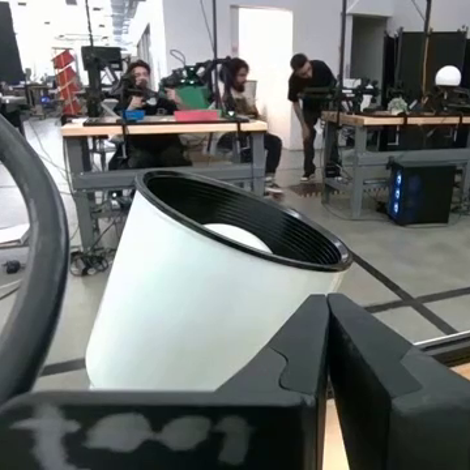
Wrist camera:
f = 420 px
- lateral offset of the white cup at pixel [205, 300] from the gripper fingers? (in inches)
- left 1.6 inches
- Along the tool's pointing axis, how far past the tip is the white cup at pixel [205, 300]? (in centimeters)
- about 3.8 centimeters
